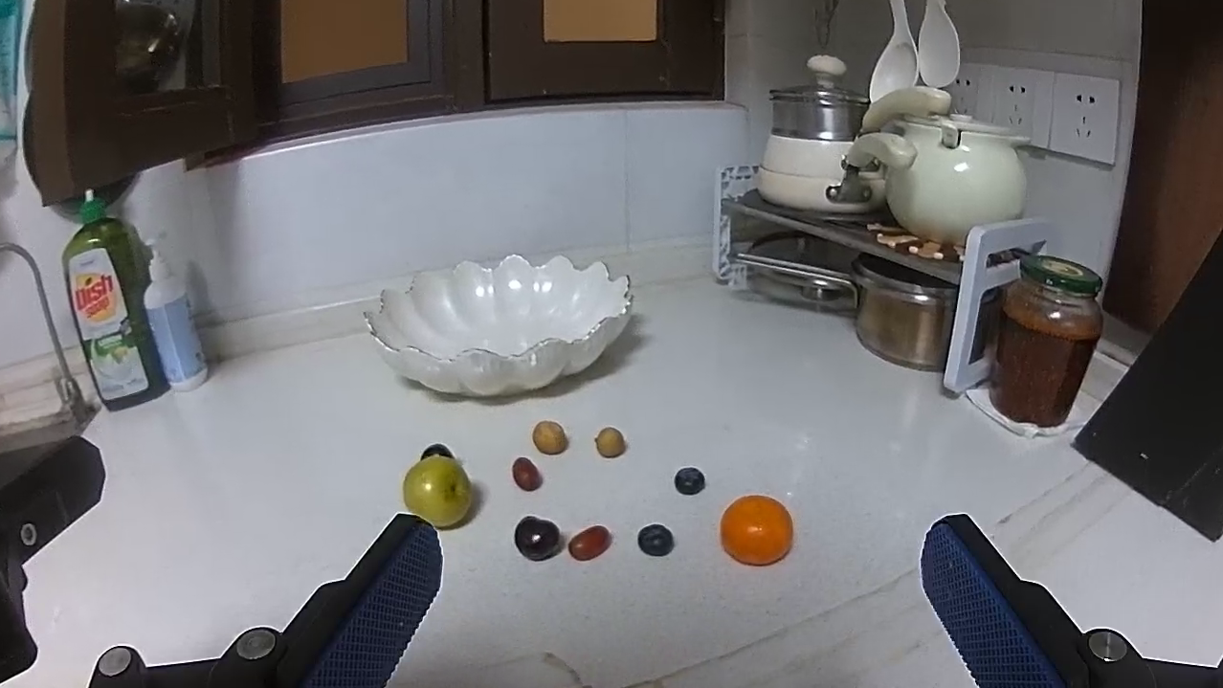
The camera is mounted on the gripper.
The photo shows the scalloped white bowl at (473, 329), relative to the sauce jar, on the left.
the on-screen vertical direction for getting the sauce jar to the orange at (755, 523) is down
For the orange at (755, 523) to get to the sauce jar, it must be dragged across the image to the right.
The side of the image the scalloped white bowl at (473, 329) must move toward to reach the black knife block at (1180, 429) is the right.
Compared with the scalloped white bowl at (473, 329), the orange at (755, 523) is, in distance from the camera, closer.
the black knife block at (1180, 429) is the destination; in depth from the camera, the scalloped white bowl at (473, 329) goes closer
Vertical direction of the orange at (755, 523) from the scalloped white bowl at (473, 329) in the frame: down
